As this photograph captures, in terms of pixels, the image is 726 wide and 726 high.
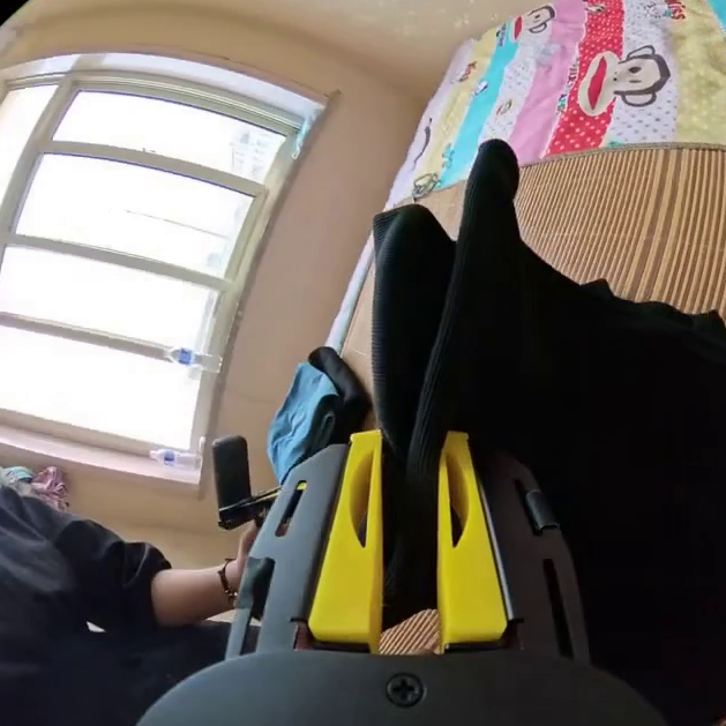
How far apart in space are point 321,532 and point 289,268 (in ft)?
4.87

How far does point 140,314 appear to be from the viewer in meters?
1.45

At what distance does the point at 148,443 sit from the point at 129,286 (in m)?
0.87

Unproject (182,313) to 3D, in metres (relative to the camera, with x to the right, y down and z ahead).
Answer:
(-0.888, -0.277, 1.513)

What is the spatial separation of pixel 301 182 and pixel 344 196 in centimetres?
19.8

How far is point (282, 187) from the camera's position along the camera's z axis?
1343mm

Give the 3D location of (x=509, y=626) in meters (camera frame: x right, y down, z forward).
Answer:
(0.029, 0.053, 0.047)

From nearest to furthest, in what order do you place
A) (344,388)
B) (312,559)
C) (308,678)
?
(308,678) < (312,559) < (344,388)

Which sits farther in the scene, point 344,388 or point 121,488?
point 121,488

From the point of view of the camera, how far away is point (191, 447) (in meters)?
1.66

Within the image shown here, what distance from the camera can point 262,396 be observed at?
61.81 inches

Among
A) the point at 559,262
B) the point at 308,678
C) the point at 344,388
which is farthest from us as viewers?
the point at 344,388

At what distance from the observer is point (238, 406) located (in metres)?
1.55

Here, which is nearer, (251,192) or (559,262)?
(559,262)

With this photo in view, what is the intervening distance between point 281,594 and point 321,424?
2.246ft

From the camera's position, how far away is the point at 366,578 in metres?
0.06

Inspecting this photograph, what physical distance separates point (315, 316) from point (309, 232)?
0.38m

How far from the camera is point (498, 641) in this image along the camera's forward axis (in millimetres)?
44

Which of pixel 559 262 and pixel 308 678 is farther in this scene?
pixel 559 262

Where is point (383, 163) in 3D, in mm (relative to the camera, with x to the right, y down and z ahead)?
(71, -948, 1420)

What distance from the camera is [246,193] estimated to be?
4.905ft

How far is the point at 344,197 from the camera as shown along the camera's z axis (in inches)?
55.82

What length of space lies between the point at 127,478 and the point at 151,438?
279 mm
